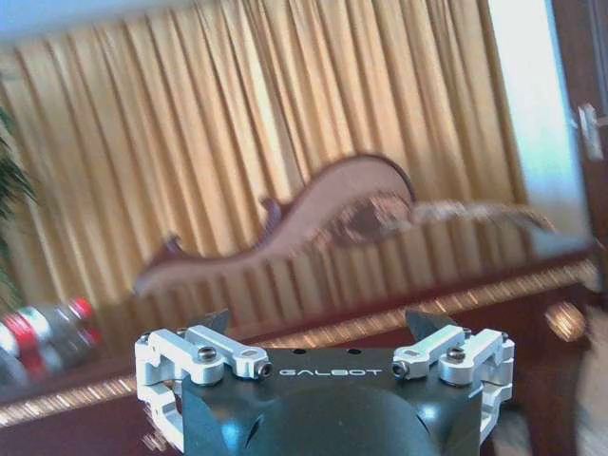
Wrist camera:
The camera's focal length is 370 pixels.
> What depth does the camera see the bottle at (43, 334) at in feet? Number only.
2.2
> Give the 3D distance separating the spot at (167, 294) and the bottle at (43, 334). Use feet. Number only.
3.8
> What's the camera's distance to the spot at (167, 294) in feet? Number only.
6.0
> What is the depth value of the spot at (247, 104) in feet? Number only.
8.2
